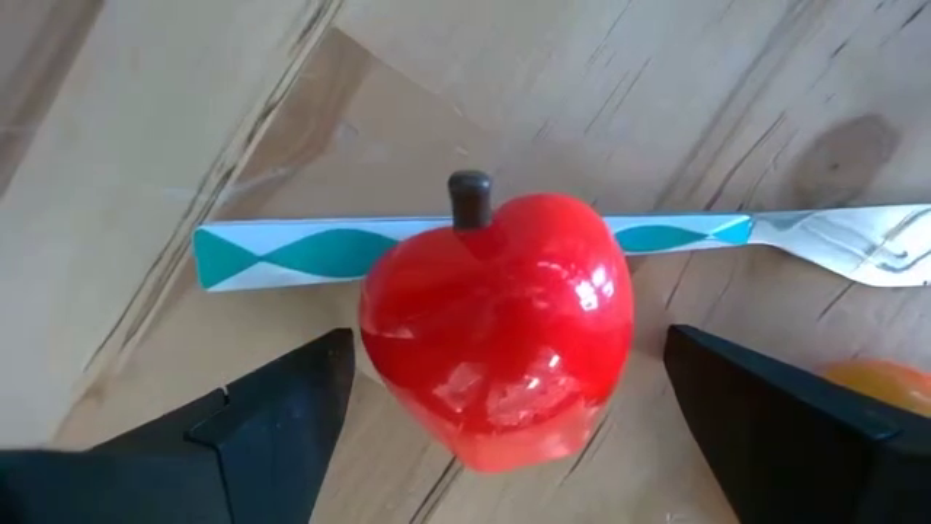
Which is the shorter reach from the fingertips, the slim knife or the red toy apple?
Answer:
the red toy apple
Give the straight-line distance between the small orange fruit and the tool tip.
Answer:
7.2 centimeters
